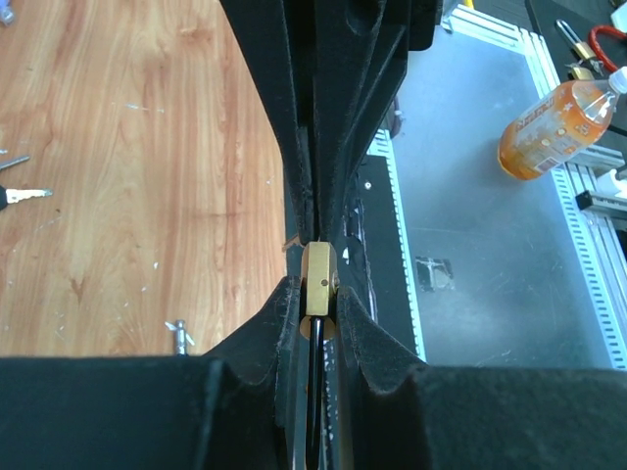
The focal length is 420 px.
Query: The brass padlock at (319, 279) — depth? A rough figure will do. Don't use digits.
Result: One hundred thirty-five millimetres.
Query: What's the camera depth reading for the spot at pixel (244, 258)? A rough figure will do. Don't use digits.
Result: Four hundred sixty millimetres.
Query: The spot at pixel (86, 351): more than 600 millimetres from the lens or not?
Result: No.
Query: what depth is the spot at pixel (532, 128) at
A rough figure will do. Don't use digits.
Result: Six hundred thirty-one millimetres.
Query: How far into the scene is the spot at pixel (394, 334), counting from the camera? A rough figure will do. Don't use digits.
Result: Four hundred ninety-one millimetres.
